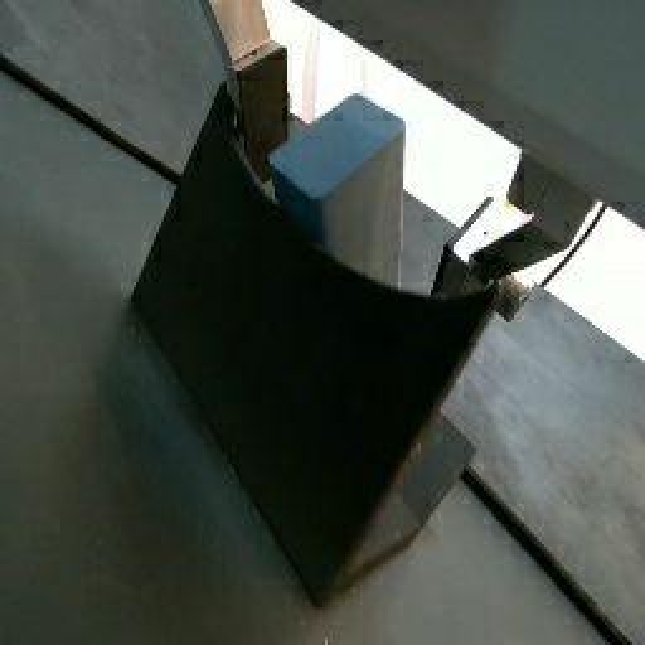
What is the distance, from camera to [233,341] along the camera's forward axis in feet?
0.427

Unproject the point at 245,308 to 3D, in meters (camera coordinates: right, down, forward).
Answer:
(-0.023, -0.004, 0.129)

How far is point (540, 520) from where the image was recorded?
0.898ft

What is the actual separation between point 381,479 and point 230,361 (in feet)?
0.190

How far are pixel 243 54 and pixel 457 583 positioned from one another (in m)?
0.175

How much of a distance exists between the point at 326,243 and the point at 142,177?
0.284 m

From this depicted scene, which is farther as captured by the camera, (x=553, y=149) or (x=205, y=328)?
(x=205, y=328)

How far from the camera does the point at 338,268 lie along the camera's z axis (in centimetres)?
11.2

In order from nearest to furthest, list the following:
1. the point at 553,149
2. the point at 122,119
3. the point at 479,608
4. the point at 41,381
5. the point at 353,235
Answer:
the point at 553,149
the point at 41,381
the point at 353,235
the point at 479,608
the point at 122,119

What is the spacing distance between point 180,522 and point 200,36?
0.490m

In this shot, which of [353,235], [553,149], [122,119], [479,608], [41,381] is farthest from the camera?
[122,119]

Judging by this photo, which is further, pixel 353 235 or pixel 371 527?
pixel 353 235

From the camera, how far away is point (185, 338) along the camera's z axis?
143 millimetres

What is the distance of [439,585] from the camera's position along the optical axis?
15.1 cm

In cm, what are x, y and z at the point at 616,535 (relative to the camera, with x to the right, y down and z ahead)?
(20.7, 10.8, 26.8)

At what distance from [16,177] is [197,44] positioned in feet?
1.158

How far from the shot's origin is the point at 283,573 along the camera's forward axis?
0.103m

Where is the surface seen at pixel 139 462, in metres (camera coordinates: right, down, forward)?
(-0.044, 0.026, 0.099)

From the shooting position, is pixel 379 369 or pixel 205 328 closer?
pixel 379 369

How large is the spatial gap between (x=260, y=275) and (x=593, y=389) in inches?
13.11

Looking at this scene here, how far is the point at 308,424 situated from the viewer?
11.1 cm

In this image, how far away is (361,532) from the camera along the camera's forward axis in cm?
10.0

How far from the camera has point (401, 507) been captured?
0.537 ft
